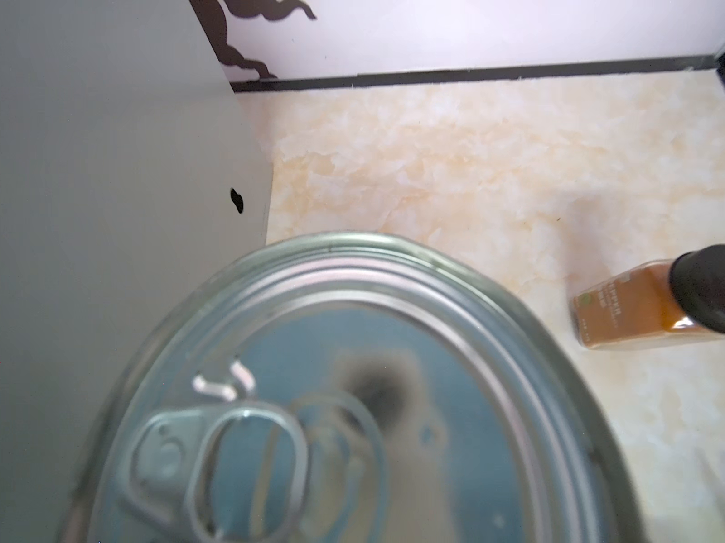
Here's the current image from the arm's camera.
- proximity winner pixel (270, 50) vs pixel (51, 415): pixel (51, 415)
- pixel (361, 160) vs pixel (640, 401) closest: pixel (640, 401)
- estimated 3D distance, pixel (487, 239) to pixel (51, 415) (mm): 299
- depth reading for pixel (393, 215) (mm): 300
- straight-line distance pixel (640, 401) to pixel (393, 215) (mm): 238
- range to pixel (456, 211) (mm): 299
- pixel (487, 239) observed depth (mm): 288
